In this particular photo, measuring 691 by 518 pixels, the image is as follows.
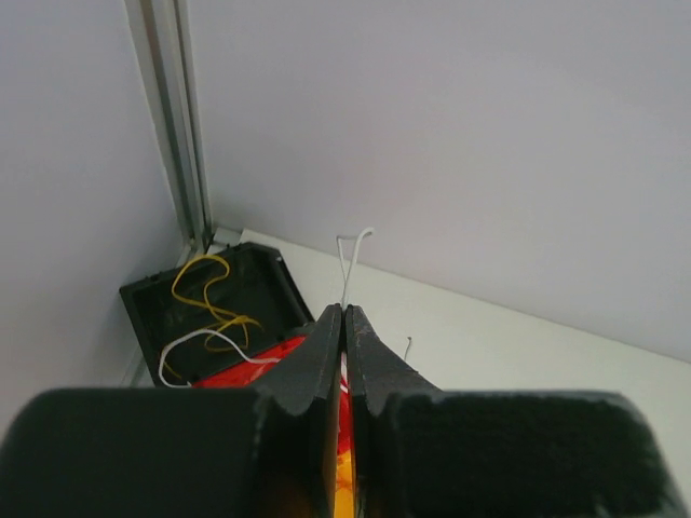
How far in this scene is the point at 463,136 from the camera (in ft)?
1.16

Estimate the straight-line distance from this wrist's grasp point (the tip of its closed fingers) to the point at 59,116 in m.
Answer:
0.23

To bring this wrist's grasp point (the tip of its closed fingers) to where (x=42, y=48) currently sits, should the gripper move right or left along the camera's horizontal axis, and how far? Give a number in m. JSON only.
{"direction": "left", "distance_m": 0.161}

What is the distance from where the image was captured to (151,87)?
0.34 meters

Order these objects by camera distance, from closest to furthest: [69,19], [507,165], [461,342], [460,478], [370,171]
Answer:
[460,478] < [69,19] < [507,165] < [370,171] < [461,342]

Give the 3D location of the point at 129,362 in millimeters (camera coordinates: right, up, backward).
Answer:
(-259, -114, -498)

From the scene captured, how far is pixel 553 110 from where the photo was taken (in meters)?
0.32

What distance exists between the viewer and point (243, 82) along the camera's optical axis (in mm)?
353

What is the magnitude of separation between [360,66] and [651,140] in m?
0.23

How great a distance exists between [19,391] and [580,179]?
47.1cm

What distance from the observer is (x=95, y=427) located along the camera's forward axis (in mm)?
31

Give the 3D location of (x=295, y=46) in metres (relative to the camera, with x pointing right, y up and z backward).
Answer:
(-0.039, 0.163, -0.314)

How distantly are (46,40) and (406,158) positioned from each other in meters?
0.27

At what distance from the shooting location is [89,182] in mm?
305

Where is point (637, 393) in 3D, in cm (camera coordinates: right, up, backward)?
(40.8, -18.0, -59.0)

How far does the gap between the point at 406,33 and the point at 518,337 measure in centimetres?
44.1

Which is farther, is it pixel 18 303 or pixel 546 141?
pixel 546 141

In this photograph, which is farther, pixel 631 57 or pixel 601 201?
pixel 601 201

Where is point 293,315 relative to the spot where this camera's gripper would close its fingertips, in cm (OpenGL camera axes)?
(-6.2, -4.1, -34.2)

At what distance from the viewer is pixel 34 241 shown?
0.866ft

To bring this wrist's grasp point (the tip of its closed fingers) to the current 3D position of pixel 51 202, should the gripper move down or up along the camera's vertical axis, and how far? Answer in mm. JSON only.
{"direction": "up", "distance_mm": 58}

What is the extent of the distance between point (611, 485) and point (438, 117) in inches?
13.67

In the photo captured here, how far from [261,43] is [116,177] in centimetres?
15.8

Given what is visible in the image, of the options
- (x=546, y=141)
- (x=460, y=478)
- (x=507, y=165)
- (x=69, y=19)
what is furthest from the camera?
(x=507, y=165)

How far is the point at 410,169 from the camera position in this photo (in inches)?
15.88

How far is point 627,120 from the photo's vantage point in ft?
1.01

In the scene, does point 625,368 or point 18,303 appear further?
point 625,368
